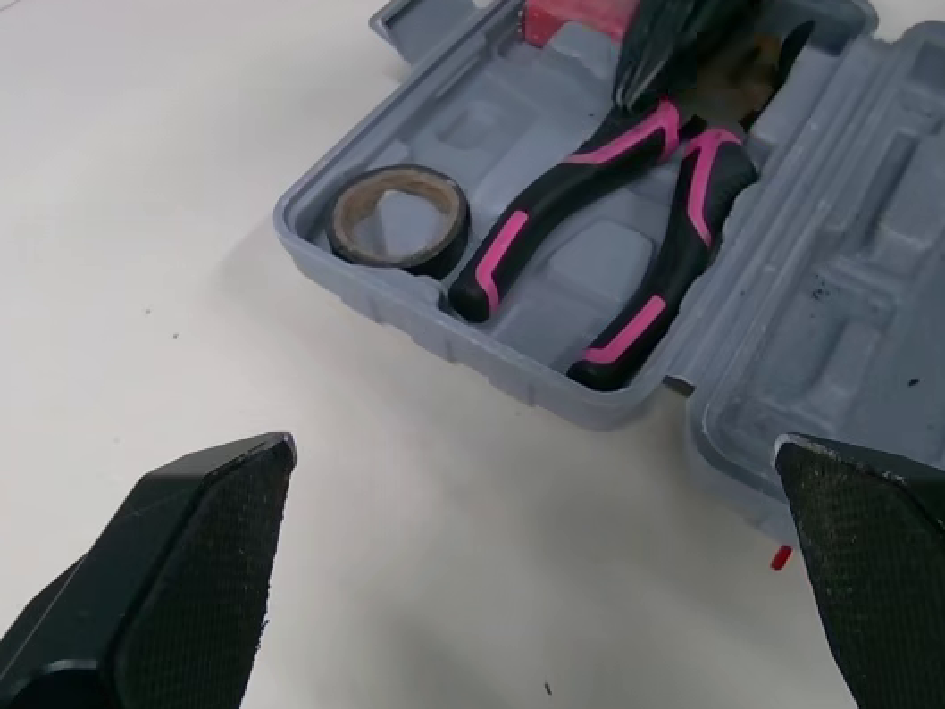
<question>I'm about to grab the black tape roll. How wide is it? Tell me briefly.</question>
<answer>The physical width of the black tape roll comes out to 4.3 cm.</answer>
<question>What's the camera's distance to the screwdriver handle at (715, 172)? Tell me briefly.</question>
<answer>From the lens, the screwdriver handle at (715, 172) is about 21.1 cm away.</answer>
